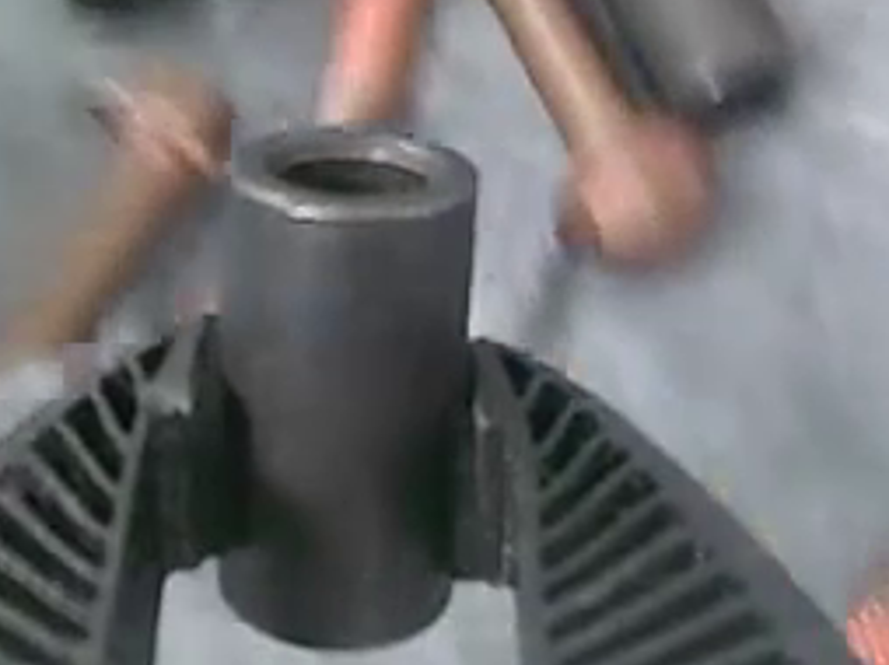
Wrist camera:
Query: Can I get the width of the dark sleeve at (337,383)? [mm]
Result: 18 mm
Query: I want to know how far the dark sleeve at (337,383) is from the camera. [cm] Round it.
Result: 11 cm
